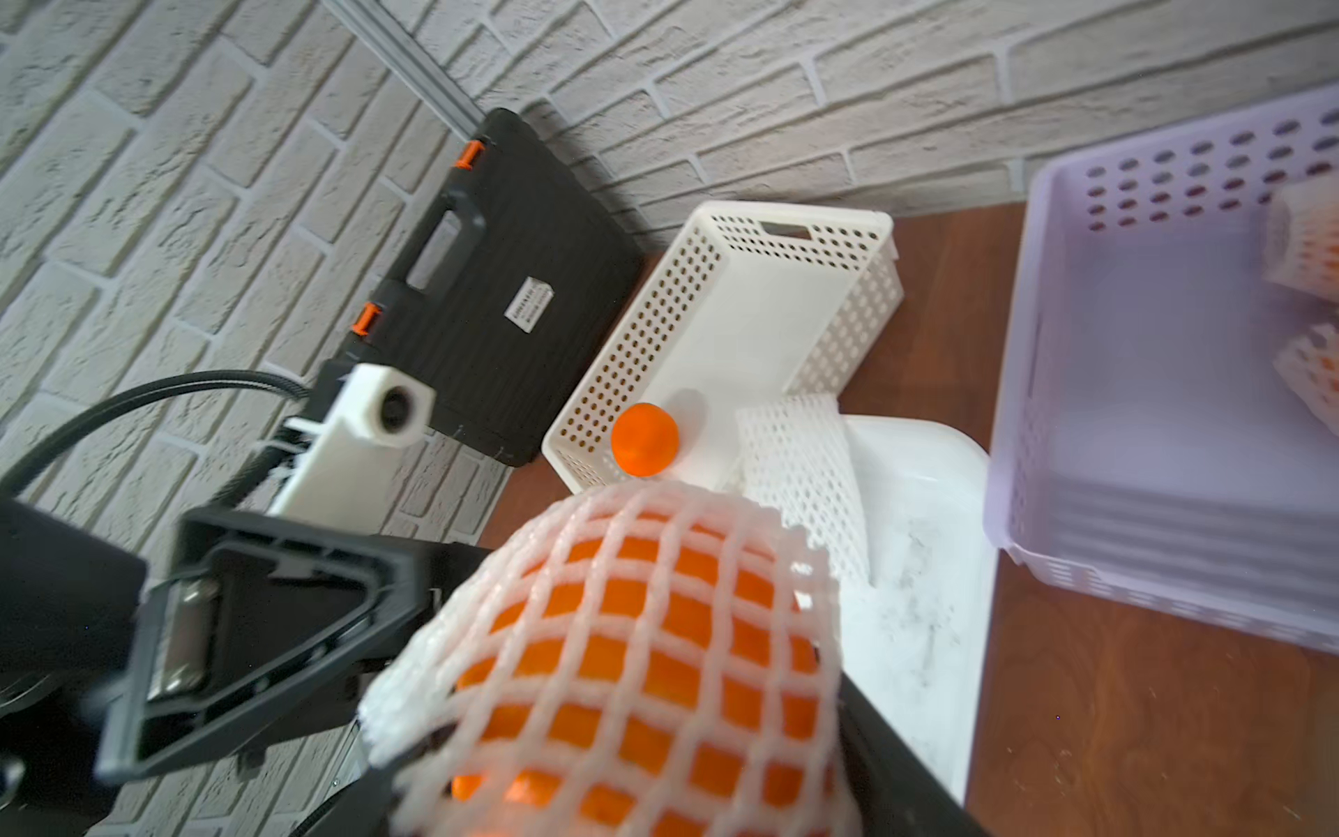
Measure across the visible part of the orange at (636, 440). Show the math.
Actual size ≈ 7.3 cm
Edges: (610, 440), (678, 440)
Size in the image = 678 − 610 = 68 px
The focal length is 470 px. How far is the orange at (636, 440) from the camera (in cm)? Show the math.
Distance from the camera = focal length × actual size ÷ size in the image = 470 × 7.3 ÷ 68 = 50.5 cm
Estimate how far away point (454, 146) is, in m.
0.690
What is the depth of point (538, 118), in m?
0.644
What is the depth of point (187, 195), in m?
0.515
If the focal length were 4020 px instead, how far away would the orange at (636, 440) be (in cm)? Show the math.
Distance from the camera = focal length × actual size ÷ size in the image = 4020 × 7.3 ÷ 68 = 431.6 cm
